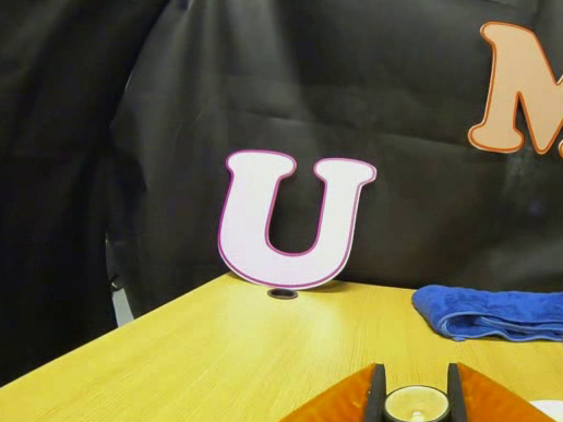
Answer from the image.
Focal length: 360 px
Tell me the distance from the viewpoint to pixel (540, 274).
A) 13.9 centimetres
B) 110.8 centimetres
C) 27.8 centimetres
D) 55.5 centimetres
D
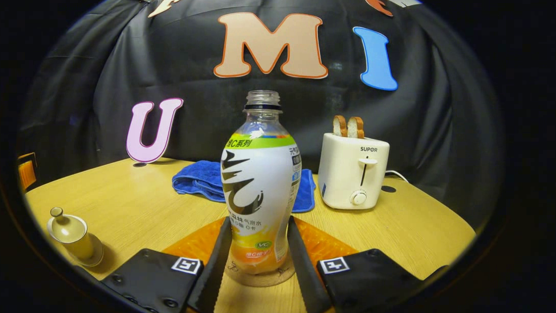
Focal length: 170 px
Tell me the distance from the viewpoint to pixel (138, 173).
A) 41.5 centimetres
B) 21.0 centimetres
A
